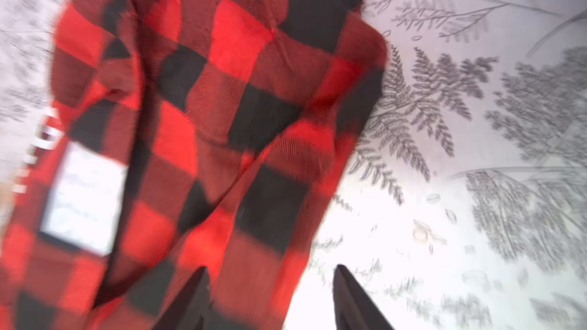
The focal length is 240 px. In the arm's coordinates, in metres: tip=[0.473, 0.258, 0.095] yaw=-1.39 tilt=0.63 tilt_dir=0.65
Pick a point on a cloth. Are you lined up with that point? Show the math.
Cloth: at (219, 60)
Going straight down, the gripper lands at: (297, 240)
Offset right in the picture ~ -0.049 m
Offset up in the picture ~ 0.109 m
Picture right, in the arm's axes = (cos(yaw), sin(yaw)) = (cos(-1.39), sin(-1.39)) = (0.180, -0.984)
Picture up, in the arm's axes = (-sin(yaw), cos(yaw)) = (0.984, 0.180)
Move = offset right * picture right + offset up * picture up = -0.049 * (0.180, -0.984) + 0.109 * (0.984, 0.180) = (0.098, 0.068) m
Target = tip + move = (0.473, 0.258) + (0.098, 0.068) = (0.571, 0.326) m
Length of the move = sqrt(0.098**2 + 0.068**2) = 0.119 m
Lined up (within 0.02 m)? 0.119 >= 0.02, so no
